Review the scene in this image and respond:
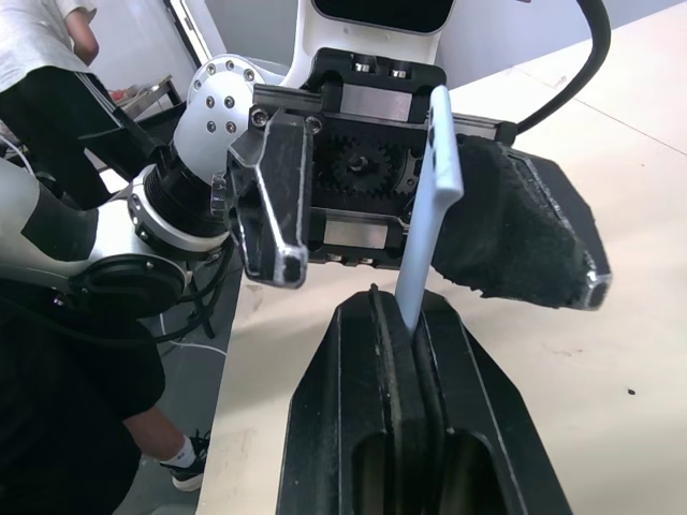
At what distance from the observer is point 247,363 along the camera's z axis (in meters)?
0.309

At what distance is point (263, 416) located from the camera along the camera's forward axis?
0.266 metres

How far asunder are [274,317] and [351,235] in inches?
8.54

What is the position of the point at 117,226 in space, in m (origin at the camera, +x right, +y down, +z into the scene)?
(-0.139, -0.018, 0.258)

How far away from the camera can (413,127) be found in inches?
5.07

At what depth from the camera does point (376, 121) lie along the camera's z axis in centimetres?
12.5

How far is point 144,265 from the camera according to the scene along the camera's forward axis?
0.256 metres

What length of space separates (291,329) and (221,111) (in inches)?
6.90

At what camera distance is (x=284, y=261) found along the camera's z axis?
6.4 cm

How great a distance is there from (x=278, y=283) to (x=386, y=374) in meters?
0.022

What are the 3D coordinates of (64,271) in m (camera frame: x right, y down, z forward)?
(-0.170, 0.010, 0.254)

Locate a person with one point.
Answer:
(43, 44)

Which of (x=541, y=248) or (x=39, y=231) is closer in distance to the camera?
(x=541, y=248)

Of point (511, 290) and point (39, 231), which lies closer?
point (511, 290)

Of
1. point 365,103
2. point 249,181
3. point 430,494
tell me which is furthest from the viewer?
point 365,103

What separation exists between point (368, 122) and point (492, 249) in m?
0.060

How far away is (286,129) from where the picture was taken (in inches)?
4.02

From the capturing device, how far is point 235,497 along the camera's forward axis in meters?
0.229

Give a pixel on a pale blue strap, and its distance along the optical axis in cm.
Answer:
(435, 205), 6.5 cm
